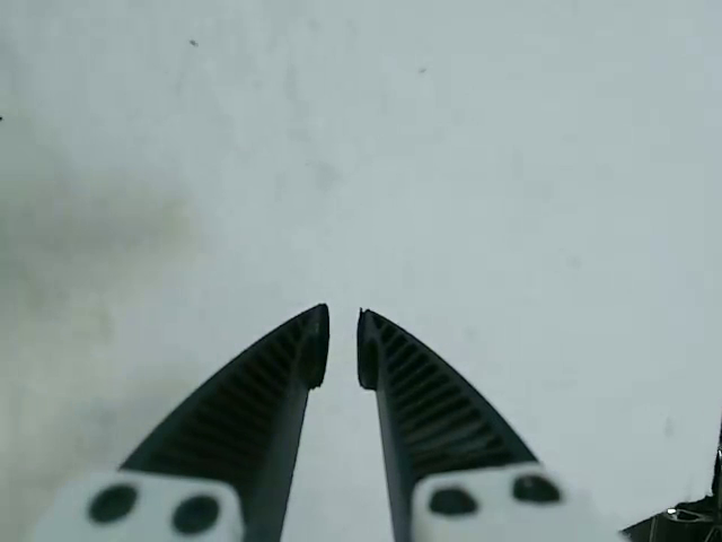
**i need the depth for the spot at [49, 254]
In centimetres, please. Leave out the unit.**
15.4

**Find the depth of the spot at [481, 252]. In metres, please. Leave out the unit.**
0.242

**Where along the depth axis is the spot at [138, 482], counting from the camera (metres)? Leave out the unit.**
0.078

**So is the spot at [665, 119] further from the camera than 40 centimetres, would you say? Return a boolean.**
False

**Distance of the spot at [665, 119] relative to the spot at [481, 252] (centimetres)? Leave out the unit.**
16.9

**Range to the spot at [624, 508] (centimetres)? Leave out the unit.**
31.2

